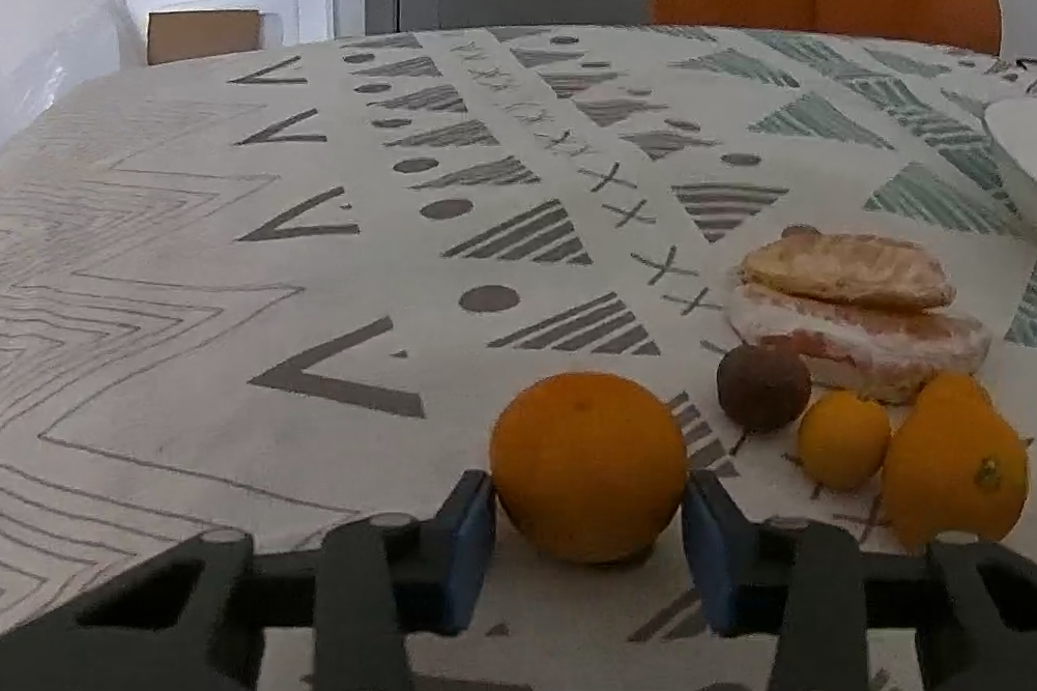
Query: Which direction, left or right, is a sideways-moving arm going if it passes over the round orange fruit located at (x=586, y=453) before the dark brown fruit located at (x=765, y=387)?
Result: right
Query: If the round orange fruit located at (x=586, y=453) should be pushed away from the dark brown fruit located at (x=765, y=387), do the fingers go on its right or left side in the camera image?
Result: right
